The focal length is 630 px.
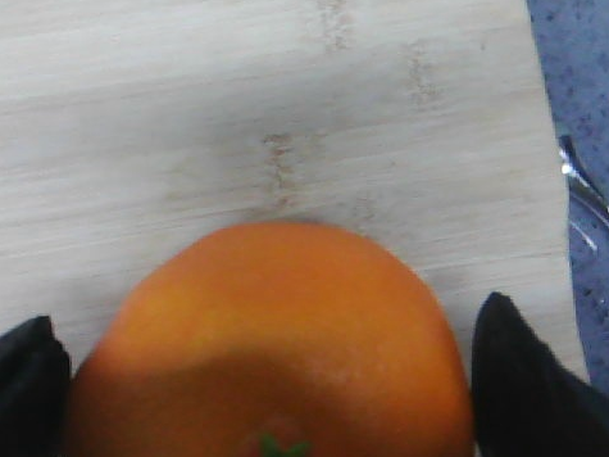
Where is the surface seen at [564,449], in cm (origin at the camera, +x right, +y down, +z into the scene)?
(3.3, 2.8, 8.1)

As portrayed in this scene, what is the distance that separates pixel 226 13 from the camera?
16.3cm

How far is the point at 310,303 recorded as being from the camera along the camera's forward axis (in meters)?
0.100

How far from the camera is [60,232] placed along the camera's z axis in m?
0.152

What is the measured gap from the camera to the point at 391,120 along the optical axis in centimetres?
16.1

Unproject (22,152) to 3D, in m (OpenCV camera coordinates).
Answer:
(-0.070, -0.019, 0.154)

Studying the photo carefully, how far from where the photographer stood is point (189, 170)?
6.14 inches

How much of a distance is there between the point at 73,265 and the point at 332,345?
8.1 centimetres

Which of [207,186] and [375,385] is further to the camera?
[207,186]

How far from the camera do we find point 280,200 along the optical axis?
156 millimetres

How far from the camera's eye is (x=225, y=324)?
9.8cm

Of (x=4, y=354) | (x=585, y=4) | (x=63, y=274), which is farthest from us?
(x=585, y=4)

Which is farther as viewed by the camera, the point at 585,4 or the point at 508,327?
the point at 585,4

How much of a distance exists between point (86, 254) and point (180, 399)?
6.9 centimetres

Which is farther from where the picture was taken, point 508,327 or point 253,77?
point 253,77

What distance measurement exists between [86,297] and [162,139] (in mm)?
43

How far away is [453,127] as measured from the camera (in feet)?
0.530

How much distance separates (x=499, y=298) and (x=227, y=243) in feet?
0.157

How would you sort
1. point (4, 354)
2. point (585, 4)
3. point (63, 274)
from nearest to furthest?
point (4, 354), point (63, 274), point (585, 4)

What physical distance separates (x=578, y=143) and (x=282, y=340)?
122mm

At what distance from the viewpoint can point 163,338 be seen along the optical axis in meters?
0.099

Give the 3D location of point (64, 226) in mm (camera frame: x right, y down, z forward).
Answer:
(-58, 0, 152)

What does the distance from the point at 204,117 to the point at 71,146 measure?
0.034 meters
